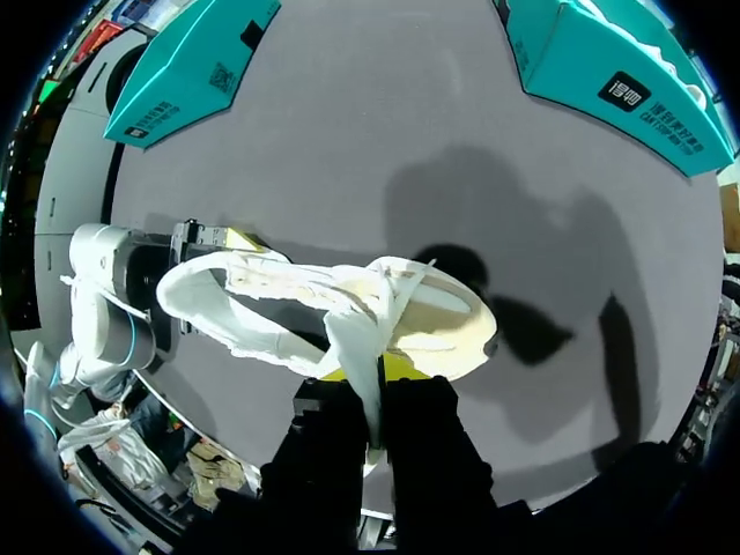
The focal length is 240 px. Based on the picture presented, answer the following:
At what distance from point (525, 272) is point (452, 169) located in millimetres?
117

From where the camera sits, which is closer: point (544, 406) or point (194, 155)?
point (544, 406)

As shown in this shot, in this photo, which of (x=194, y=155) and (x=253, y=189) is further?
(x=194, y=155)

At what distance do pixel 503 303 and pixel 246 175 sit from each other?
1.051 feet

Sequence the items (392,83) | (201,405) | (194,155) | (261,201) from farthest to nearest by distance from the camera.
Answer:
1. (201,405)
2. (194,155)
3. (261,201)
4. (392,83)

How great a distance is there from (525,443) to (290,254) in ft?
1.173

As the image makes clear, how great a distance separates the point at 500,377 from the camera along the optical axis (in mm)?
204

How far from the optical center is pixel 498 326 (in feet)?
0.667

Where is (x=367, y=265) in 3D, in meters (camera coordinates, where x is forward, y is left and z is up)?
(0.230, 0.008, 0.001)

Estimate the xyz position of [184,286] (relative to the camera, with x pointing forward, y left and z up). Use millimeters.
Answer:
(177, 178, -18)

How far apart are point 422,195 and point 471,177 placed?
5.0 centimetres

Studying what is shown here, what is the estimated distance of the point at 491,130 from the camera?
0.195 metres

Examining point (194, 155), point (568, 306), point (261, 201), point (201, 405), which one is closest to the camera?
point (568, 306)

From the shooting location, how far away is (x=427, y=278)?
0.163 metres

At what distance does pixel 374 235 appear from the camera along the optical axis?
0.227 meters

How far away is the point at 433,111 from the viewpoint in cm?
20.7

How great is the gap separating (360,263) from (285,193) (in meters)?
0.115

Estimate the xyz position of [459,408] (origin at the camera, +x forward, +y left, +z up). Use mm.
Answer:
(215, -88, -149)

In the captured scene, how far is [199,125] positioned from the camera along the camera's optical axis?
28.8 cm

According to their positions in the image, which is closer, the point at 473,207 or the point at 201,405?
the point at 473,207

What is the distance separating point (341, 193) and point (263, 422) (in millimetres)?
332

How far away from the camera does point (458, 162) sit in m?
0.205

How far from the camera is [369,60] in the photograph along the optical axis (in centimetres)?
21.8
